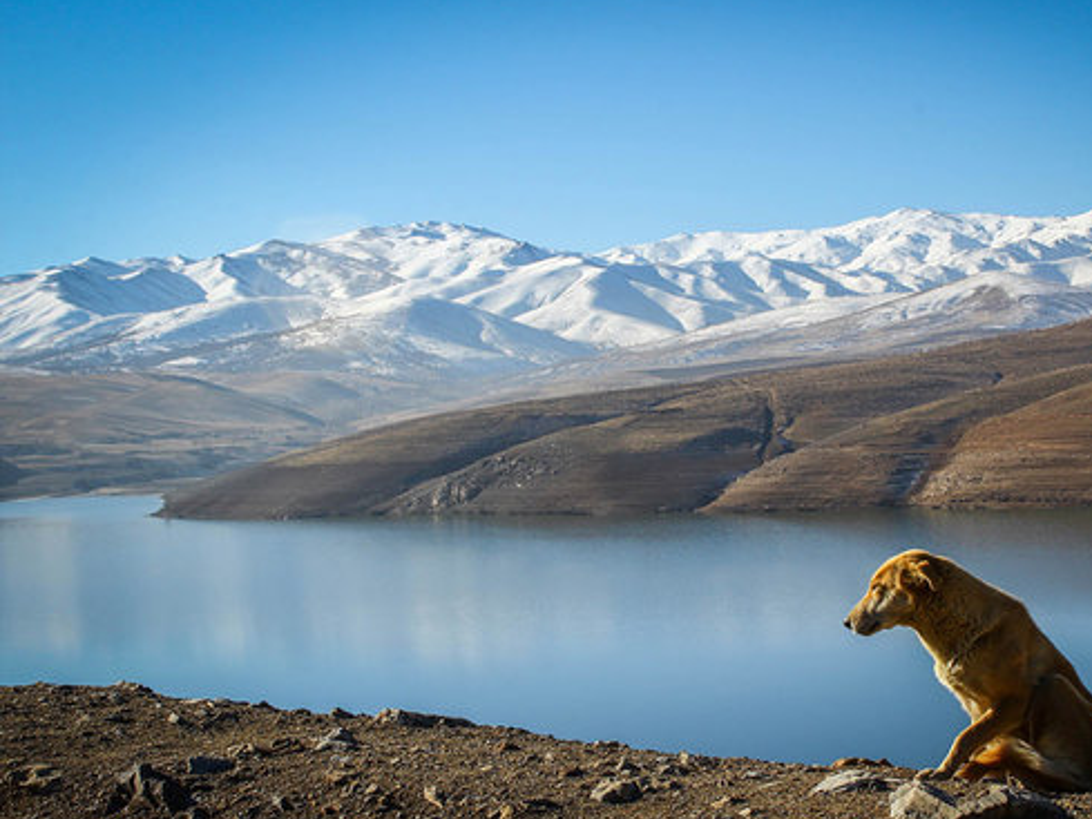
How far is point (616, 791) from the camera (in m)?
5.734
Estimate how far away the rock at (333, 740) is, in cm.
727.0
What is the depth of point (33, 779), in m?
6.191
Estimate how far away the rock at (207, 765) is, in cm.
631.6
